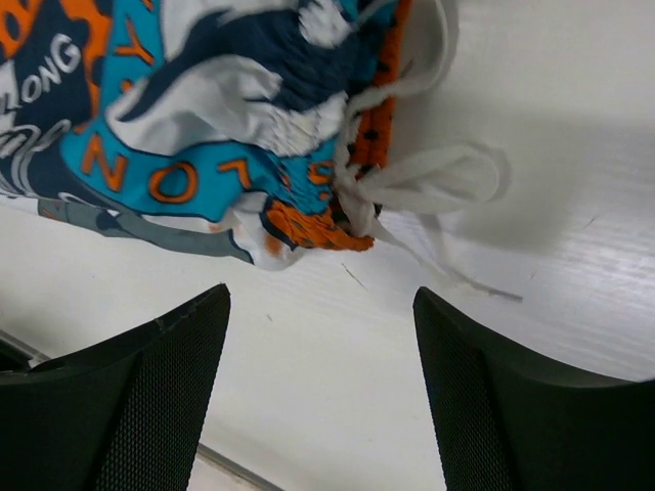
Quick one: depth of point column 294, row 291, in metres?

approx. 0.222 m

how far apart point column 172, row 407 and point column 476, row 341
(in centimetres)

approx. 7.5 cm

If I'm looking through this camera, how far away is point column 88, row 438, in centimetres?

approx. 6.6 cm

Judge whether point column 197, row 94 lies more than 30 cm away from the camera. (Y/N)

N

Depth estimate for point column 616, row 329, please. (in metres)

approx. 0.150 m

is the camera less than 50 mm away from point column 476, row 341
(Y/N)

N

